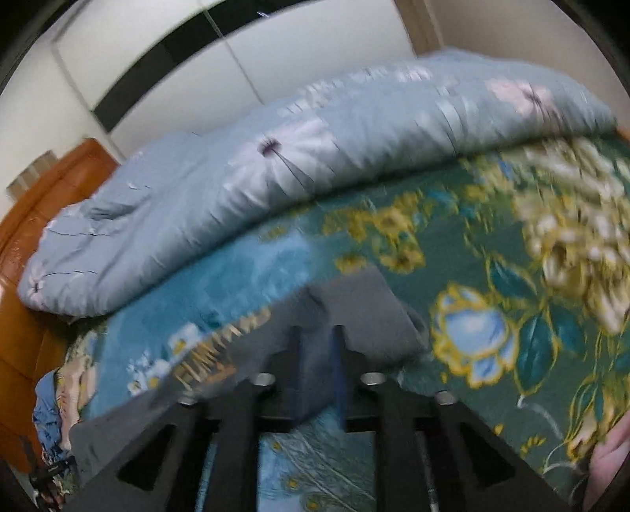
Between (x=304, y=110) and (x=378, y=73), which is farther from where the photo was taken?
(x=378, y=73)

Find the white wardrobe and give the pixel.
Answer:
(196, 59)

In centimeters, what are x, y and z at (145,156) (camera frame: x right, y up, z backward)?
(-79.9, 54.3, -84.2)

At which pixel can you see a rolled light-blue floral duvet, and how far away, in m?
(315, 157), 0.289 m

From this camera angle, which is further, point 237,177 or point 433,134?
point 237,177

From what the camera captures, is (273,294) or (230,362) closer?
(230,362)

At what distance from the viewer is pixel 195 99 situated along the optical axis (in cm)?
107.8

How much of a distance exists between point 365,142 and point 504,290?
9.18 inches

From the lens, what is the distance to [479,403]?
0.121m

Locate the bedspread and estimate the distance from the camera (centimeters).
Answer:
(491,244), 18.5 centimeters

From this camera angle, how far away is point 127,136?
1110 millimetres

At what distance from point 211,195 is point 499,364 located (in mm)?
431

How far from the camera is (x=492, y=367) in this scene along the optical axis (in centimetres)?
13.1

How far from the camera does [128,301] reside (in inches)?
16.97

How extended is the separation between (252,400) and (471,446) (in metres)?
0.071

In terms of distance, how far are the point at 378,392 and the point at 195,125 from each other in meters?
1.682

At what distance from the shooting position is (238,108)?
1.186 m

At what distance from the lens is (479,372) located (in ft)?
0.439

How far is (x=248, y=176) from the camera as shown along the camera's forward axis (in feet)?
1.070

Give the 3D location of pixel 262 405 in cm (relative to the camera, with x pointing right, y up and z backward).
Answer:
(-1.7, -4.5, -7.1)
